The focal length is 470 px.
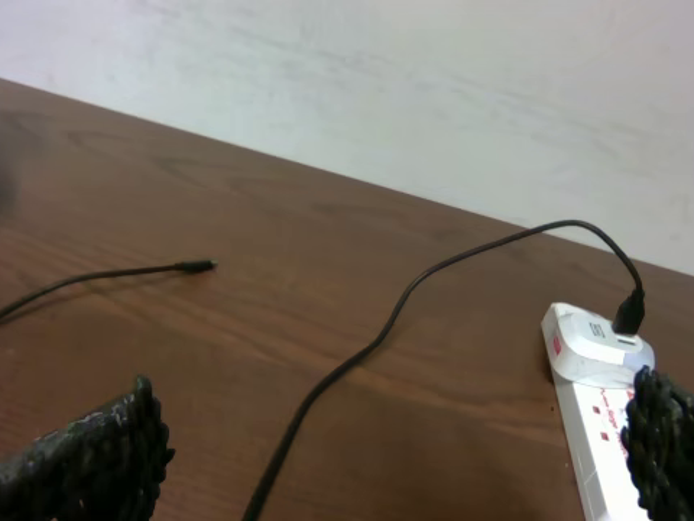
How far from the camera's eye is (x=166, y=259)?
405 mm

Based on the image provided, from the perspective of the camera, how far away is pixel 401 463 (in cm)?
27.6

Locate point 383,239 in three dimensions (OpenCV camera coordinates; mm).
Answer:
(40, -22, 497)

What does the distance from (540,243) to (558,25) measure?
0.802 ft

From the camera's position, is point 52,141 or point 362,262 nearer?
point 362,262

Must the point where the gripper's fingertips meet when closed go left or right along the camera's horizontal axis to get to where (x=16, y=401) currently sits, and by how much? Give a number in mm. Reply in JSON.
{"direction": "left", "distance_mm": 189}

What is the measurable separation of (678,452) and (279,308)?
0.321 metres

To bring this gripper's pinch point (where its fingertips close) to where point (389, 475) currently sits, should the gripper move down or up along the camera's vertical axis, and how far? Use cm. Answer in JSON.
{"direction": "down", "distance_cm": 8.9}

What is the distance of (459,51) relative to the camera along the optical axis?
0.520 metres

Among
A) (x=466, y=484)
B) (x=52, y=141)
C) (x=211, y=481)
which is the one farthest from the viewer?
(x=52, y=141)

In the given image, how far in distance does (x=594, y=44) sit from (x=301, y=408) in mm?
484

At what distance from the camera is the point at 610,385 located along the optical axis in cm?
32.3

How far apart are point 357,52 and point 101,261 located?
353mm

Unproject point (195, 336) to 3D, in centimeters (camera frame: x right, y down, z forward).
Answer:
(-10.4, 5.3, 33.6)

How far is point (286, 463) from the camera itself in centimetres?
26.5

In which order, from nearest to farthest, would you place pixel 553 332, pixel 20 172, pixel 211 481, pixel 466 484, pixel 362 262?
1. pixel 211 481
2. pixel 466 484
3. pixel 553 332
4. pixel 362 262
5. pixel 20 172

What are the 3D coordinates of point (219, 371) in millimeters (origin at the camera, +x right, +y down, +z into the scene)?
(-82, 72, 313)

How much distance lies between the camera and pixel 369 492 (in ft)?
0.843

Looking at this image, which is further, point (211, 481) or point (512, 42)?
point (512, 42)

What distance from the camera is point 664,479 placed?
0.075 meters

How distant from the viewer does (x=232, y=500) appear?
0.799 feet

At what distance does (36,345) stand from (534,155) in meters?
0.524

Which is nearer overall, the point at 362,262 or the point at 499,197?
the point at 362,262

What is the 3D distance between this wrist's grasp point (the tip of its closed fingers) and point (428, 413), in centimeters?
23.1

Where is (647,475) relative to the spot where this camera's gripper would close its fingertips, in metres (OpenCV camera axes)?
(0.046, 0.005, -0.015)

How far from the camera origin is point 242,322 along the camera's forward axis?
1.169 feet

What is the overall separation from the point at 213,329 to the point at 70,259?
0.137m
